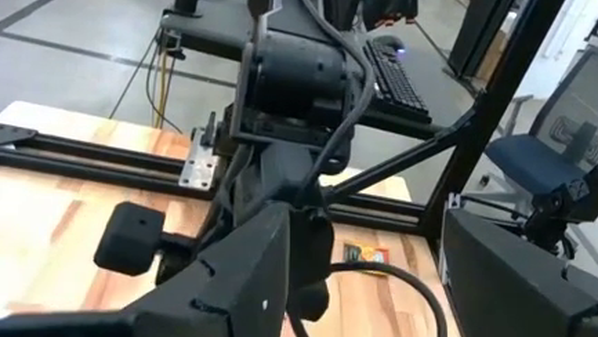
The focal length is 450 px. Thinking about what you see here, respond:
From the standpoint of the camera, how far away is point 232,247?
0.08 meters

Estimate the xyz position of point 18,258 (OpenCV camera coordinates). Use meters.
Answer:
(-0.344, 0.111, 0.580)

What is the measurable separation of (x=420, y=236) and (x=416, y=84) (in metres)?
0.57

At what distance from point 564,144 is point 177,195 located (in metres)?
2.32

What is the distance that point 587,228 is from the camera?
2611 mm

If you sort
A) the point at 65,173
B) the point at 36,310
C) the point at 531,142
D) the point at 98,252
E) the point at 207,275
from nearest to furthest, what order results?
1. the point at 207,275
2. the point at 98,252
3. the point at 36,310
4. the point at 65,173
5. the point at 531,142

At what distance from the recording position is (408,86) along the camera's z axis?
1134 mm

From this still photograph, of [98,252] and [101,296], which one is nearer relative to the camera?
[98,252]

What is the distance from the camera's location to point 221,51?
984 millimetres

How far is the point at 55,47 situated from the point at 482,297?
318.3 cm

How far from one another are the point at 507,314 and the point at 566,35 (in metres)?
4.11

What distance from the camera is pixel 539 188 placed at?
6.718ft

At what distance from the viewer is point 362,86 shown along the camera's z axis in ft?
1.07

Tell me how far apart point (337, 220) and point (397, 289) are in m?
0.16

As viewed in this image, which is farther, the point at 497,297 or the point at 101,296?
the point at 101,296

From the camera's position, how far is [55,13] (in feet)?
10.38

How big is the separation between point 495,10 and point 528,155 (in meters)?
1.71

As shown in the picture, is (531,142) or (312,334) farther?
(531,142)

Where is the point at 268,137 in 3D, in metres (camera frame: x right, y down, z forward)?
(-0.019, -0.020, 0.288)

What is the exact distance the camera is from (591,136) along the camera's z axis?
221.4 centimetres

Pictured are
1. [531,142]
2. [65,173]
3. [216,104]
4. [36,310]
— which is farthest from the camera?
[216,104]

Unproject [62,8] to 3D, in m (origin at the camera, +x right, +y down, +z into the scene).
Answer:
(-1.679, -1.141, 3.252)

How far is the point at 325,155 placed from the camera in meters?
0.28
